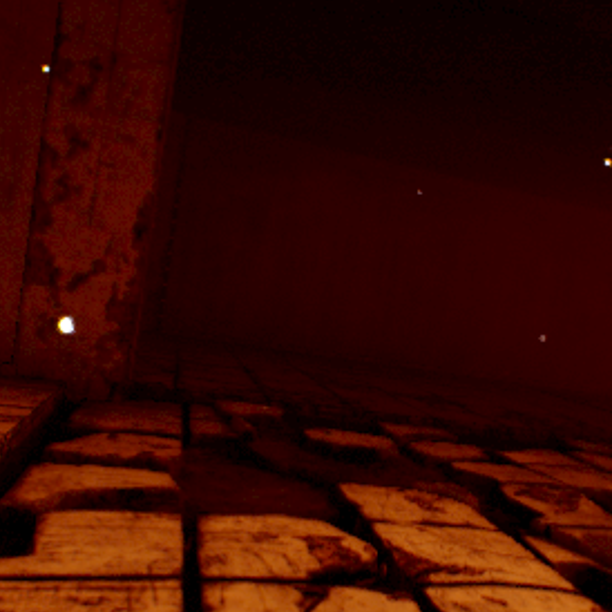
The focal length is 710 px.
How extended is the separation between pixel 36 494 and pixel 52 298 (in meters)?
1.95

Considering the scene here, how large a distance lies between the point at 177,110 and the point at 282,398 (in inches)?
212

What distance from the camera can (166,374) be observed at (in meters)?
5.08

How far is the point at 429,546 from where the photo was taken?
7.14 ft

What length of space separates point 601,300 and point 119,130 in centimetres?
805

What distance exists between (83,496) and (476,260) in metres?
8.05

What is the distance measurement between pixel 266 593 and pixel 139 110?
10.3 ft

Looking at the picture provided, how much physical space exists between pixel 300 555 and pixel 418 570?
0.34 meters

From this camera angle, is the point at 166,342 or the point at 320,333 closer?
the point at 166,342

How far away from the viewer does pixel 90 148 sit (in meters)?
4.14

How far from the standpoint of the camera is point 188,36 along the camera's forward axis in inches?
248

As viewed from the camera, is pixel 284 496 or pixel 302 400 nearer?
pixel 284 496

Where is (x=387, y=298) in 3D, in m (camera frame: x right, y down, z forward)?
(1.14, -0.08, 9.57)

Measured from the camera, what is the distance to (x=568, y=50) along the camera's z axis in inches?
192

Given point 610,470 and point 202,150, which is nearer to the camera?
point 610,470

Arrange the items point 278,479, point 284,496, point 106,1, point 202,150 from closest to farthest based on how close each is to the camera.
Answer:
point 284,496 → point 278,479 → point 106,1 → point 202,150

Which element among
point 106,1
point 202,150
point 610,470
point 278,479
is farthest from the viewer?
point 202,150

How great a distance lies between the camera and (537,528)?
2.53m

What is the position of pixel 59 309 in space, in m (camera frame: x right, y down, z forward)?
(-1.30, 0.04, 4.13)

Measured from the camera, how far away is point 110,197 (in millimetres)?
4157

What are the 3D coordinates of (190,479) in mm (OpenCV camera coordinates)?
(-451, 714, 2970)

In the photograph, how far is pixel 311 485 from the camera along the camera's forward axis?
122 inches

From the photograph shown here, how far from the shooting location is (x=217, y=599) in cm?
163
